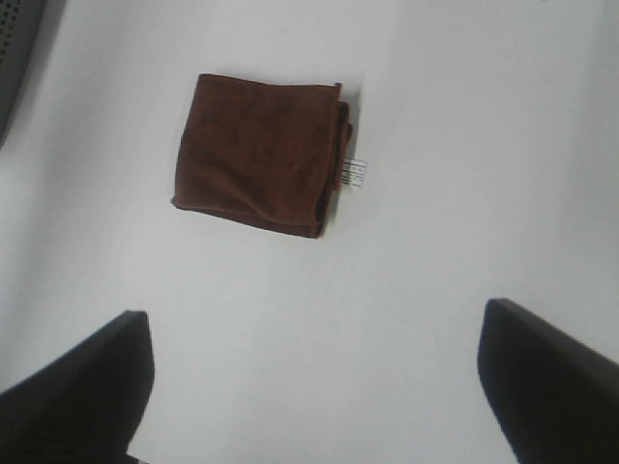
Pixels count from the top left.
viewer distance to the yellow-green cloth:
Not in the image.
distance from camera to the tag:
0.436 meters.
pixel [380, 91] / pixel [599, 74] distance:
0.171 meters.
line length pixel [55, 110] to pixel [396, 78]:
0.391 meters.
